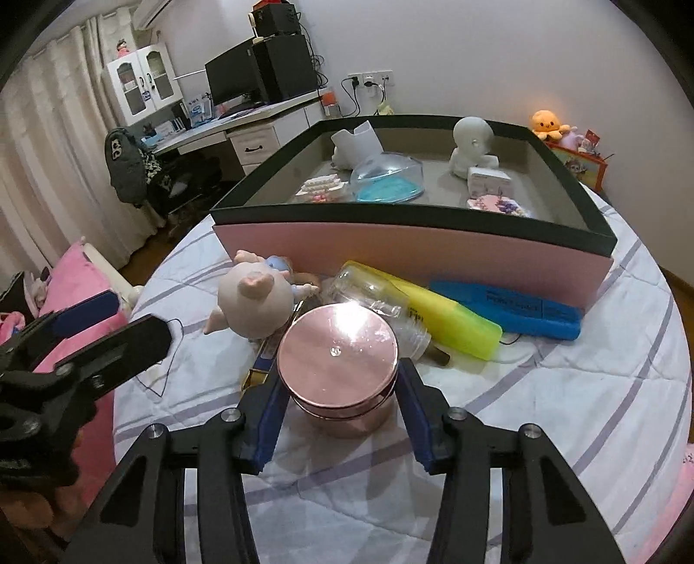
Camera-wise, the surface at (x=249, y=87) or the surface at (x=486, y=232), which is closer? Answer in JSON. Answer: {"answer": "surface at (x=486, y=232)"}
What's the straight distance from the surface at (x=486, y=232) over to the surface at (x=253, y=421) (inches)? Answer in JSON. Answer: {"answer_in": 5.3}
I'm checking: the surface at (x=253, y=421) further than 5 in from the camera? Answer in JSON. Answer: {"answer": false}
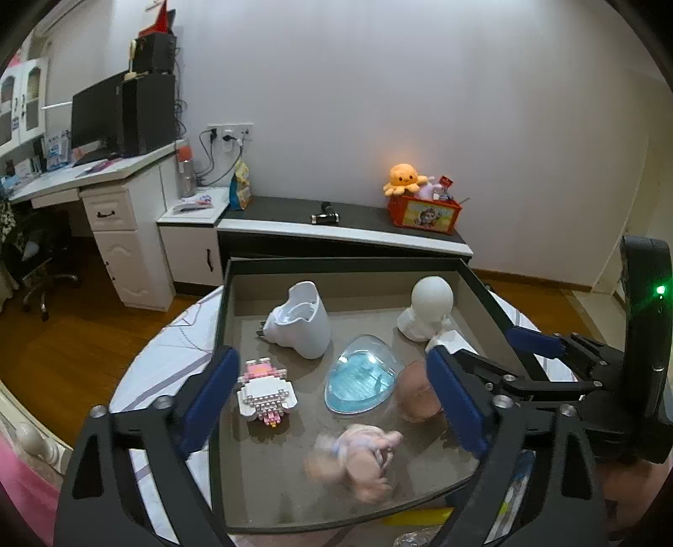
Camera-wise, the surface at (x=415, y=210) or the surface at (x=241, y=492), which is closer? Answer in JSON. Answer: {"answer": "surface at (x=241, y=492)"}
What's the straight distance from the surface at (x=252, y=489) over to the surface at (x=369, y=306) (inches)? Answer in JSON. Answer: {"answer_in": 8.7}
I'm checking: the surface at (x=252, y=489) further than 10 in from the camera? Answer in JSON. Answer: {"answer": false}
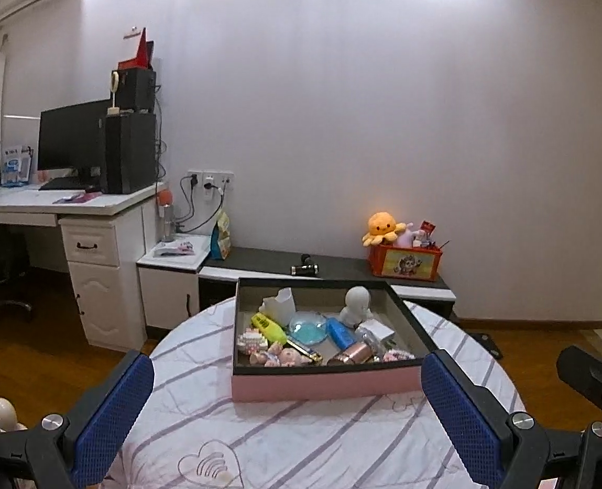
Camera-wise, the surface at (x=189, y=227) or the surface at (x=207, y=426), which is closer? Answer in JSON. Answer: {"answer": "surface at (x=207, y=426)"}
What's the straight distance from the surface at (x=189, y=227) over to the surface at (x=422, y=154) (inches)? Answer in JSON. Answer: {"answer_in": 49.5}
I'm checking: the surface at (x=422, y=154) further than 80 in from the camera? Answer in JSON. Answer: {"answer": false}
